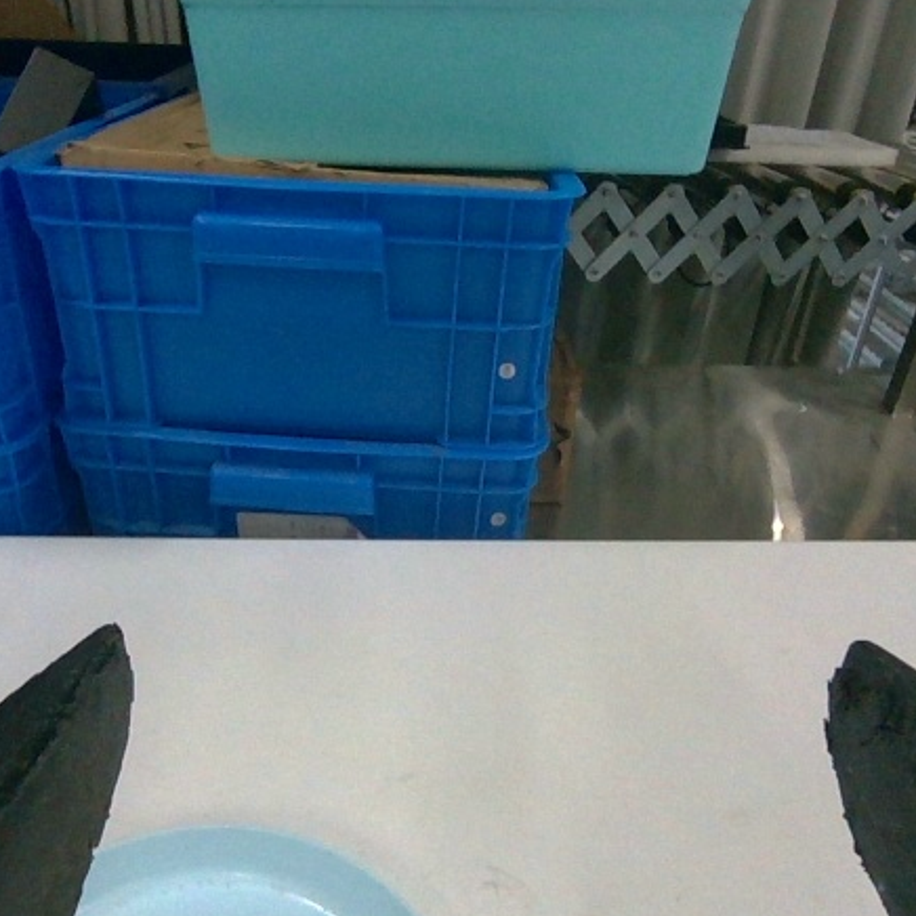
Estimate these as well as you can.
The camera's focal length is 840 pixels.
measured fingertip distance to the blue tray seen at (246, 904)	0.262 m
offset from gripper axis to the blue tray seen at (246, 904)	left 0.070 m, down 0.227 m
